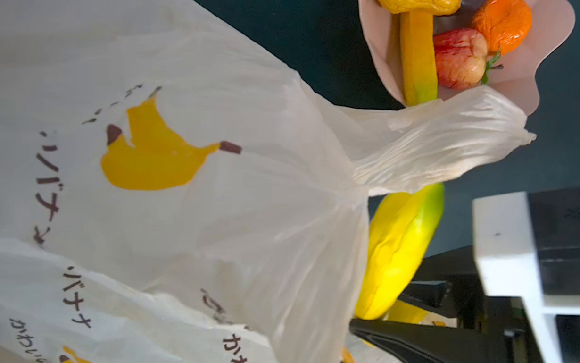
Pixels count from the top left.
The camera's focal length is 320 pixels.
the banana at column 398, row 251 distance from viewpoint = 157 millimeters
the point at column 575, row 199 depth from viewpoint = 117 millimeters
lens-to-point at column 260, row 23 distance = 310 millimeters
